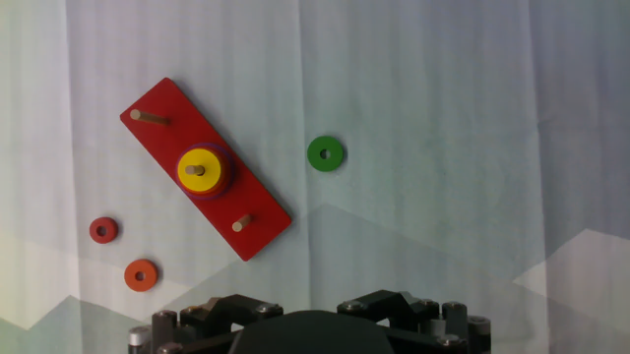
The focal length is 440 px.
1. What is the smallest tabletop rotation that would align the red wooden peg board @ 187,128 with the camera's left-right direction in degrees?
49°.
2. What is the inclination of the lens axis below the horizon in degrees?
89°.
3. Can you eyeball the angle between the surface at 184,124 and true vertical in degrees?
88°.
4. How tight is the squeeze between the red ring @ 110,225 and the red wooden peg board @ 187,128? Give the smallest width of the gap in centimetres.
6.8 centimetres.
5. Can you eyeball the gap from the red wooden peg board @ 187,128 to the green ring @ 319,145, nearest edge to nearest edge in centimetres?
4.7 centimetres.
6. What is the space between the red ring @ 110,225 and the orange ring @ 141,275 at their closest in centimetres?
2.8 centimetres.
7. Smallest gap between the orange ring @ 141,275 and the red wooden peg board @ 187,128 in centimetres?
6.6 centimetres.
